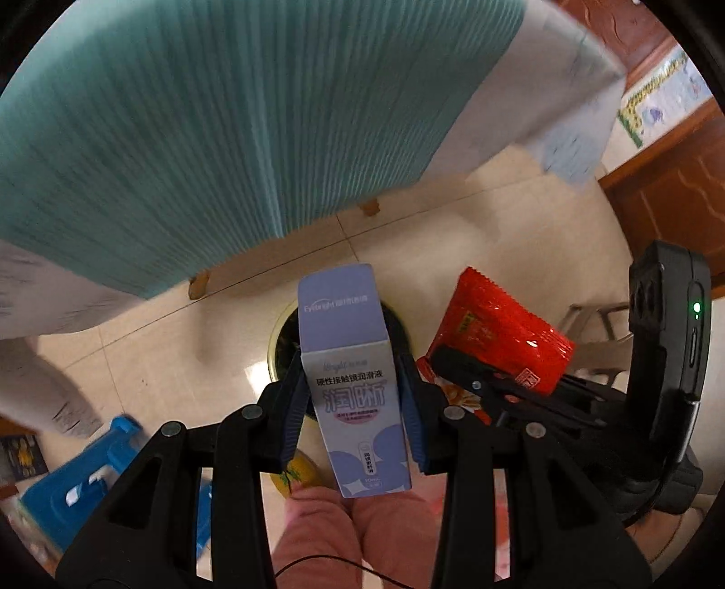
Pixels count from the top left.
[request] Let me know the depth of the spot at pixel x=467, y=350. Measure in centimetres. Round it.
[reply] Somewhere near 16 cm.
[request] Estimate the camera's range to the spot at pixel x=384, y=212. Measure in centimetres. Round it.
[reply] Approximately 75 cm.
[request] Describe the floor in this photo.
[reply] Pale, shiny tiles
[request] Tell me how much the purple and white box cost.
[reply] I can't tell the price of the box from the photo.
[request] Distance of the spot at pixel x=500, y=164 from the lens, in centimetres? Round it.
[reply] Approximately 89 cm.
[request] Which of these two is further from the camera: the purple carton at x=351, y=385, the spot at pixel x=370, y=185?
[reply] Farther: the spot at pixel x=370, y=185
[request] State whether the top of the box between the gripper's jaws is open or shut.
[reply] Shut
